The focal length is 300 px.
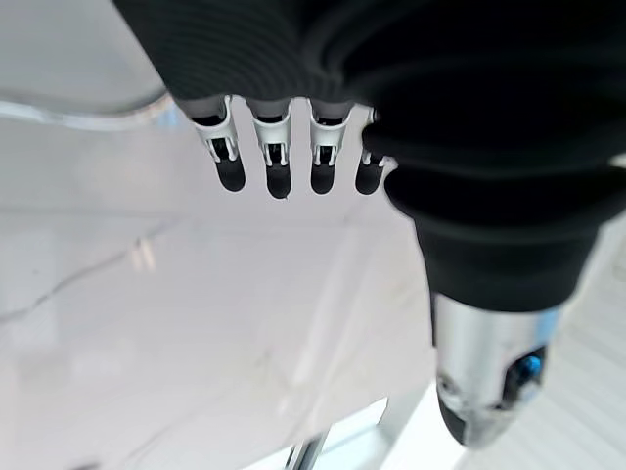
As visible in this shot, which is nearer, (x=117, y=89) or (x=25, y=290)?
(x=117, y=89)

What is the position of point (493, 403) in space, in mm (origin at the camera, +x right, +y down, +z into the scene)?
(43, 38, 76)

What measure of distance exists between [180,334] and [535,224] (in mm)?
602

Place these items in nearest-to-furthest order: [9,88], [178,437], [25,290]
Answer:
[9,88] < [25,290] < [178,437]

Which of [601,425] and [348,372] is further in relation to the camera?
[601,425]

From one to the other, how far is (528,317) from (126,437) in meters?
0.771

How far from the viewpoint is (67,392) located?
1.584 ft

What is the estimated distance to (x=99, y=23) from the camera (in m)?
0.305

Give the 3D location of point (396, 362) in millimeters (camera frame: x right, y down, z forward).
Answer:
(302, 438, 1214)

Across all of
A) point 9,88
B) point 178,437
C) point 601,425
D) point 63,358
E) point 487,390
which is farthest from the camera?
point 601,425

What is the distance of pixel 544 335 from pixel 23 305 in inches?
21.38

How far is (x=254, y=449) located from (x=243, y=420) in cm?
18.9

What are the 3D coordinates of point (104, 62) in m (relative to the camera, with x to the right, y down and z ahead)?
(-0.230, -0.203, 0.321)

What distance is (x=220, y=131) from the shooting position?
0.378 ft

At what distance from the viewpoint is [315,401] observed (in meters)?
0.988

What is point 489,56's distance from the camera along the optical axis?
41 mm

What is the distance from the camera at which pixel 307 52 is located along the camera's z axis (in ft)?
0.163

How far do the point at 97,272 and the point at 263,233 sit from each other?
0.248 m

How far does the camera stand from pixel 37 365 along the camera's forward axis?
0.437 meters

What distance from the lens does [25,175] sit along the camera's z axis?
331 millimetres

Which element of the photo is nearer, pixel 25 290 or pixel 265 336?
pixel 25 290

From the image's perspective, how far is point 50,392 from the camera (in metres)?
0.467

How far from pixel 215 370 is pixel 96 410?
208mm
